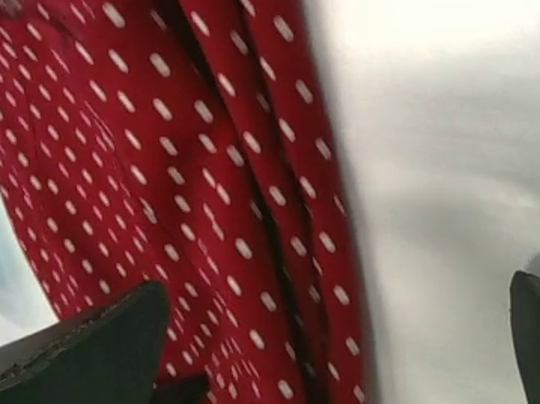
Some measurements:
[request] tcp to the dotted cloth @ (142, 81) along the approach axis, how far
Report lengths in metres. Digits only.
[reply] 0.066
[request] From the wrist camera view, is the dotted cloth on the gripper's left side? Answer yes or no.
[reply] Yes
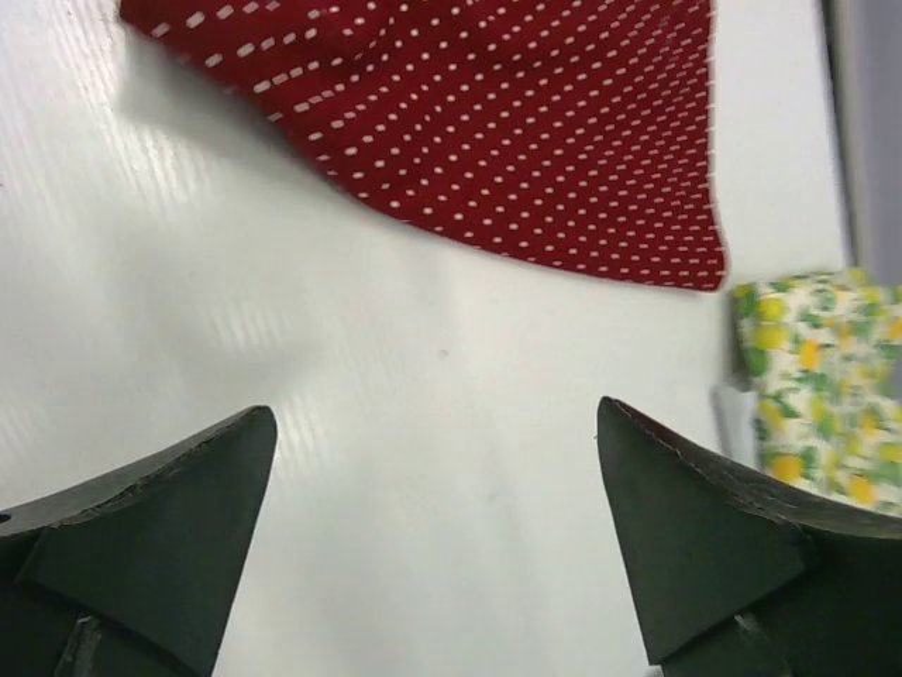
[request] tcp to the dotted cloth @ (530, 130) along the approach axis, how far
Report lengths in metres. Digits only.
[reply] 0.219
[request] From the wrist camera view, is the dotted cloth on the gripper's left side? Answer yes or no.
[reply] No
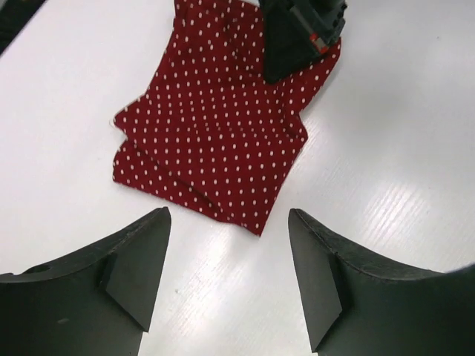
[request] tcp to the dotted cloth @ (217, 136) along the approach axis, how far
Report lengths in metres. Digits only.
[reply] 0.167
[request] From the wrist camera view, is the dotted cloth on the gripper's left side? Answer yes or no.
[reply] Yes
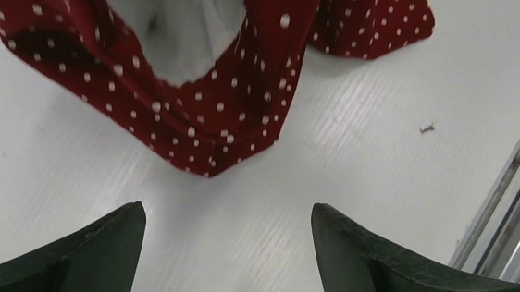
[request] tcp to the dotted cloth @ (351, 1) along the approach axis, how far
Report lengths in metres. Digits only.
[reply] 0.130
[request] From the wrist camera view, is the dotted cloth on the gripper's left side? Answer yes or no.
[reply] No
